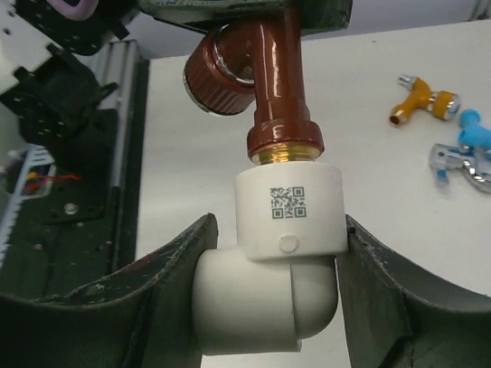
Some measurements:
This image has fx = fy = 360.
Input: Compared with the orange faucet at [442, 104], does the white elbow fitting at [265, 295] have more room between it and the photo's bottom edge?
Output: no
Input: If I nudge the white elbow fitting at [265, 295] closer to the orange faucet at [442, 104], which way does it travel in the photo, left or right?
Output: right
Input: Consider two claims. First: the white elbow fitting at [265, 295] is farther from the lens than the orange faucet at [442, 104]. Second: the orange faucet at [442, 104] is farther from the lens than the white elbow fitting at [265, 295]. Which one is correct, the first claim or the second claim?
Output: the second claim
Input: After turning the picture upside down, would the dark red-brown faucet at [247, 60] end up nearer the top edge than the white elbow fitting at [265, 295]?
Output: no
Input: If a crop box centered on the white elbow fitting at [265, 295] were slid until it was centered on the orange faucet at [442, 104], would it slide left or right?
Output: right
